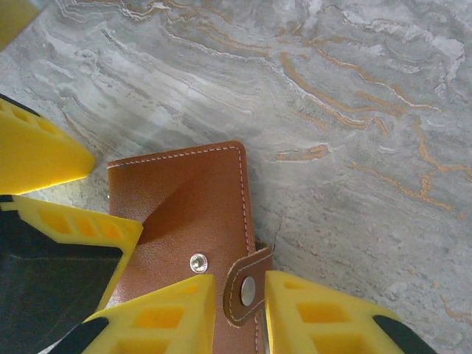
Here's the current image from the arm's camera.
How far ahead along the tool axis is the tan leather card holder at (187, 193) from the TCP? Use mm. A rough figure will do. Answer: 45 millimeters
To aim straight at the tan leather card holder, how far up or down in the end effector's frame should the gripper travel? Use mm. A rough figure will do. Answer: 10 millimeters up
Measure the sideways offset of the tan leather card holder from the jaws. Use mm. A rough figure will do. Answer: 23 millimeters left
